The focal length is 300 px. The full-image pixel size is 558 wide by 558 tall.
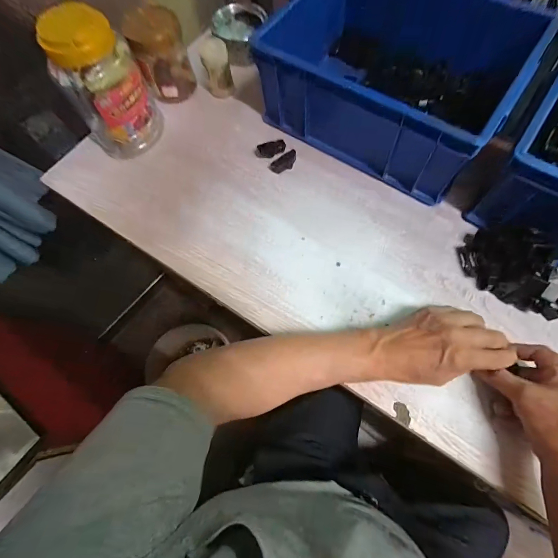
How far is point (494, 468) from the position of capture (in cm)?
32.4

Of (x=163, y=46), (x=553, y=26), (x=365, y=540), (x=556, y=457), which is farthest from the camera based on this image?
(x=163, y=46)

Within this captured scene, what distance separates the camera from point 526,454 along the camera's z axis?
1.045 feet

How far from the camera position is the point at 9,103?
819mm

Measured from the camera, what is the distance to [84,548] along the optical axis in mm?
174

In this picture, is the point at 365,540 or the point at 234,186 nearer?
the point at 365,540

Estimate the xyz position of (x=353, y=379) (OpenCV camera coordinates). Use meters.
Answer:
(0.086, 0.115, 0.335)

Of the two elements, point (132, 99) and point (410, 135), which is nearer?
point (410, 135)

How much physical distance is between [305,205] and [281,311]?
176 mm

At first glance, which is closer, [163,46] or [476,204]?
[476,204]

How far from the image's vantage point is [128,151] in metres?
0.531

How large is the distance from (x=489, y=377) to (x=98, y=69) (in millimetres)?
625

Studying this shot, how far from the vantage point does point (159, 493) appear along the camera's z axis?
0.223 meters

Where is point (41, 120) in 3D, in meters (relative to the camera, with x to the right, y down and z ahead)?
(-0.664, -0.444, 0.908)

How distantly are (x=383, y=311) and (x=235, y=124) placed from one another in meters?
0.402

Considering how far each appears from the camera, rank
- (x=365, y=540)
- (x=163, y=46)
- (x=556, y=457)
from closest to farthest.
(x=556, y=457) → (x=365, y=540) → (x=163, y=46)

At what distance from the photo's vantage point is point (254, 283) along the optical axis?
1.416ft

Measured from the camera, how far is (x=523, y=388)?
299 millimetres

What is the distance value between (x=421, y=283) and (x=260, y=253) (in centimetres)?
23.2

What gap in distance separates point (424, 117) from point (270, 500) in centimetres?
50.1

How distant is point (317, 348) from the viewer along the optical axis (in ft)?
1.102

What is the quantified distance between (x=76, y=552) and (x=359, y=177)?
0.506 metres

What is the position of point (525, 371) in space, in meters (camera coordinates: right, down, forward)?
(0.283, 0.106, 0.329)
